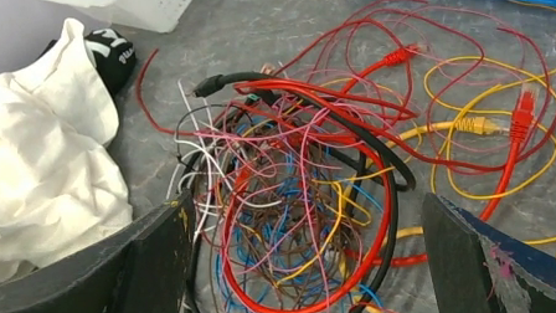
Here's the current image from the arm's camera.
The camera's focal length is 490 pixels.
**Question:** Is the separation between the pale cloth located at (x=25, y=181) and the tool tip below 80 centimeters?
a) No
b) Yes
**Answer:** b

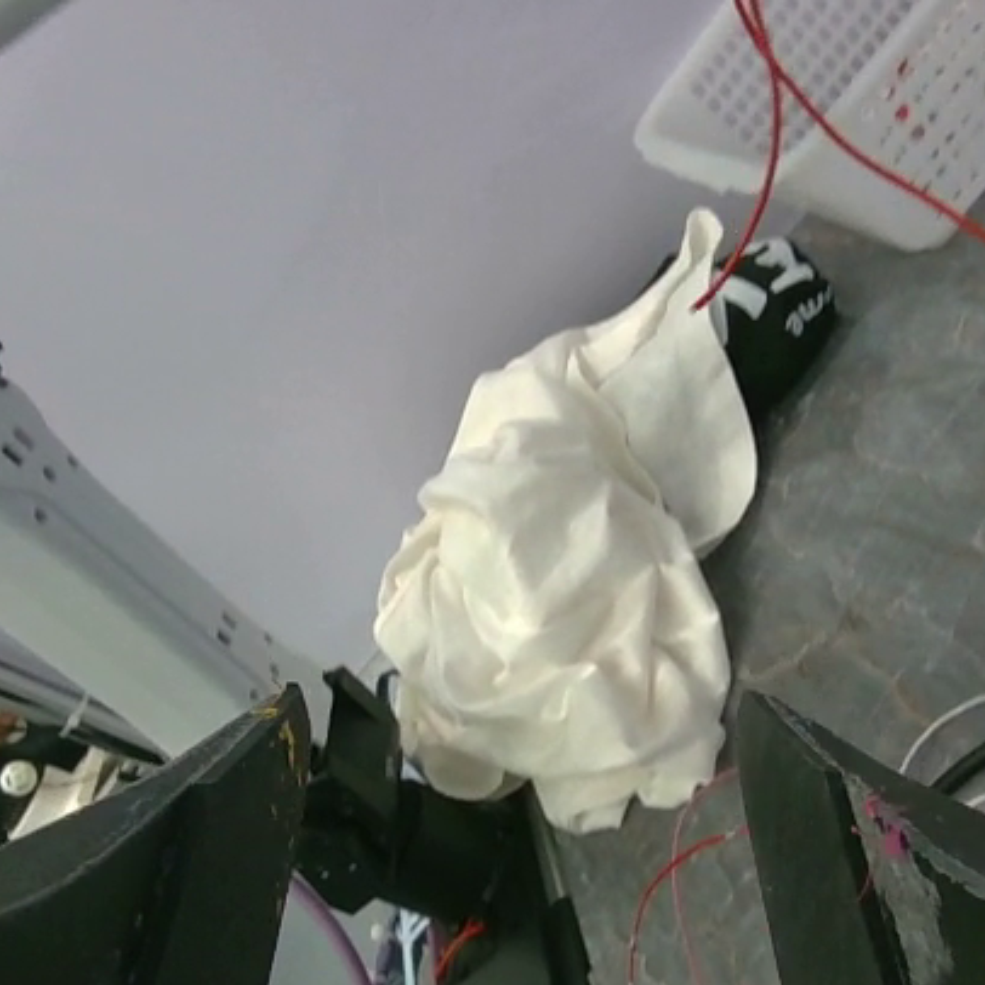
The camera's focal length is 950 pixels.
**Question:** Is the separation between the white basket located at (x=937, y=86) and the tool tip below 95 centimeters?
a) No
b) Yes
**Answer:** b

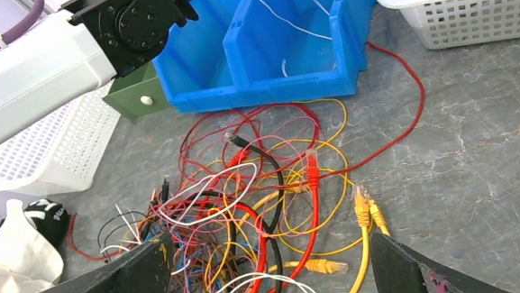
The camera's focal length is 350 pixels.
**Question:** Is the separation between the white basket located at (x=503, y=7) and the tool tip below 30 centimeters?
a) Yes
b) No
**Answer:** b

